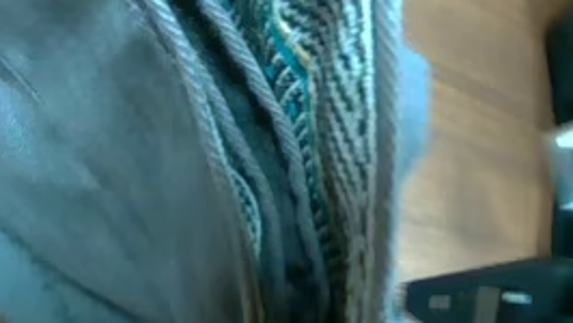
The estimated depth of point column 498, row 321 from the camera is 31.4 cm.
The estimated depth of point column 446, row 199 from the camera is 46.6 cm.
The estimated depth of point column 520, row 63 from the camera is 54.2 cm.
